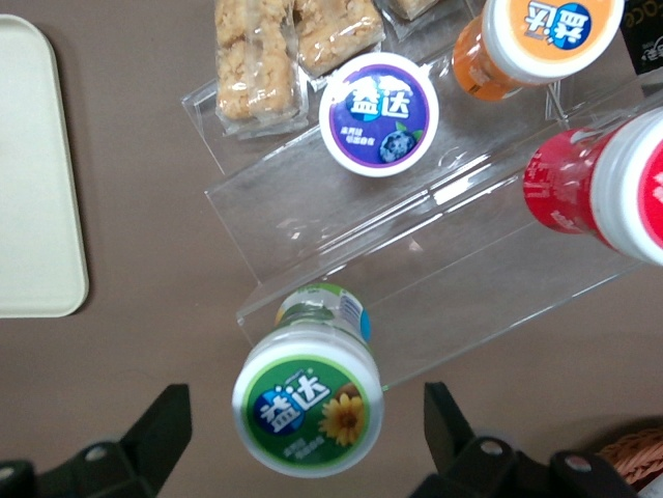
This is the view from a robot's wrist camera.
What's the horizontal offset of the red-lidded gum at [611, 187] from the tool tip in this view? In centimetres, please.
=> 9.9 cm right
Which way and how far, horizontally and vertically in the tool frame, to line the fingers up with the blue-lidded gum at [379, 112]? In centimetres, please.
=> 2.9 cm right / 11.1 cm up
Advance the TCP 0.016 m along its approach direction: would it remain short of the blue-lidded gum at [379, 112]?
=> yes
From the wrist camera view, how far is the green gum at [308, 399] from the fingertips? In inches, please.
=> 0.6 in
